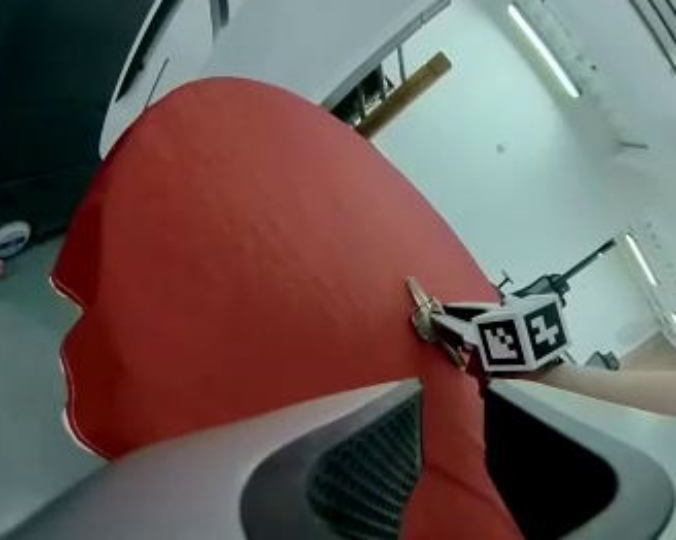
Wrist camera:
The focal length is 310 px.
viewer distance to the point at <650, 324> (feet)	12.4
straight-line distance the point at <295, 48> to the point at <650, 324> (feet)	21.7
the point at <328, 178> distance from lens (feet)	1.9
the point at <594, 124> vs the point at <404, 293> nearer	point at <404, 293>
the point at <295, 48> z distance from camera (feet)	3.1
the point at <388, 149> depth value (feet)	12.4
